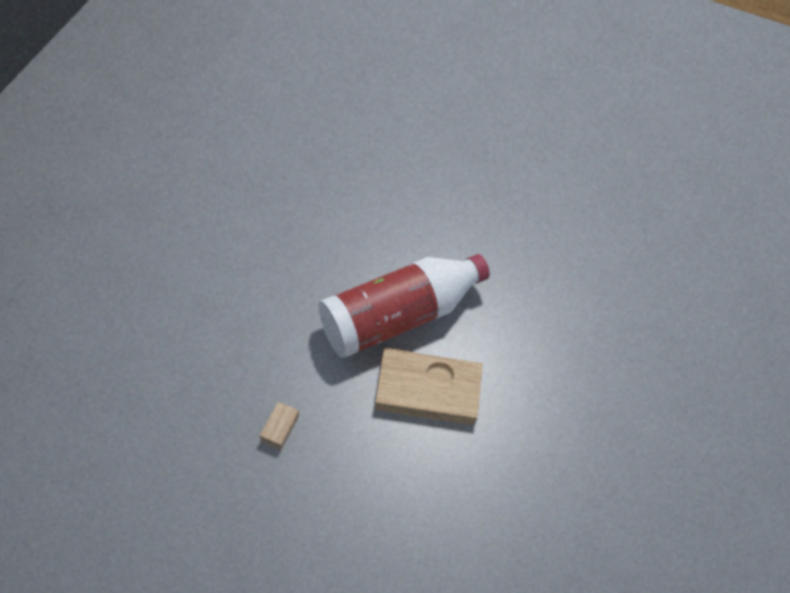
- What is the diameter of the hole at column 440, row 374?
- Approximately 2.9 cm.
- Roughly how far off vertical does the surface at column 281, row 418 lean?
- Approximately 90 deg.
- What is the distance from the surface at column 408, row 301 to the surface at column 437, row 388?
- Approximately 9.3 cm.
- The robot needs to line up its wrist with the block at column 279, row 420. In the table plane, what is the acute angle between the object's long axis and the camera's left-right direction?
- Approximately 68 deg.
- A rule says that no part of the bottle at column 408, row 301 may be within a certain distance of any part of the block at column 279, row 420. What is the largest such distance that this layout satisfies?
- Approximately 7.4 cm.
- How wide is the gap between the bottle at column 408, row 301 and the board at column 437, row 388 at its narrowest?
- Approximately 0.7 cm.
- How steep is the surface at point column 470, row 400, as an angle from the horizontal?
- Approximately 0 deg.
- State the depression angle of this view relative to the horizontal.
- Approximately 57 deg.
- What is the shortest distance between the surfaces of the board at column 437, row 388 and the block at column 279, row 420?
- Approximately 7.7 cm.
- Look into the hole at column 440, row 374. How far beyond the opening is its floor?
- Approximately 0.7 cm.
